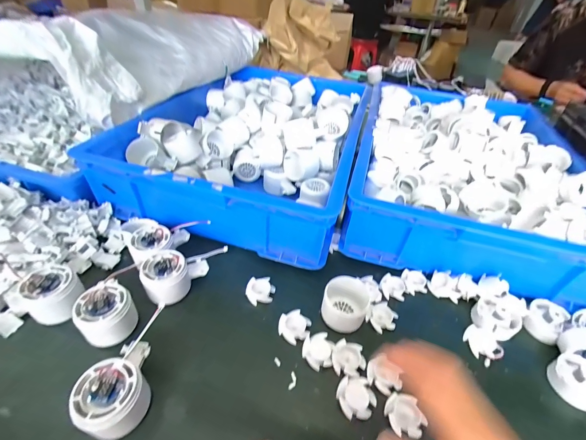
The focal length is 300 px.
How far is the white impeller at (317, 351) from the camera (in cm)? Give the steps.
Edges: (317, 332), (317, 371)
Real span ≈ 4.8 cm
Span in pixels = 371 − 332 = 39 px
Distance from the camera = focal length × real span ÷ span in pixels = 300 × 4.8 ÷ 39 = 36.9 cm
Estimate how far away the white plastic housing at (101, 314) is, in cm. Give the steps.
Edges: (80, 333), (131, 294)
Real span ≈ 7.7 cm
Span in pixels = √((131 − 80)² + (333 − 294)²) = 64 px
Distance from the camera = focal length × real span ÷ span in pixels = 300 × 7.7 ÷ 64 = 36.1 cm
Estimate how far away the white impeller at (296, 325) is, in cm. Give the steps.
Edges: (281, 314), (305, 338)
Real span ≈ 4.4 cm
Span in pixels = √((305 − 281)² + (338 − 314)²) = 34 px
Distance from the camera = focal length × real span ÷ span in pixels = 300 × 4.4 ÷ 34 = 38.8 cm
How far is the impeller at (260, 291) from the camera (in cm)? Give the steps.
Edges: (245, 291), (275, 291)
Real span ≈ 4.4 cm
Span in pixels = 275 − 245 = 30 px
Distance from the camera = focal length × real span ÷ span in pixels = 300 × 4.4 ÷ 30 = 44.0 cm
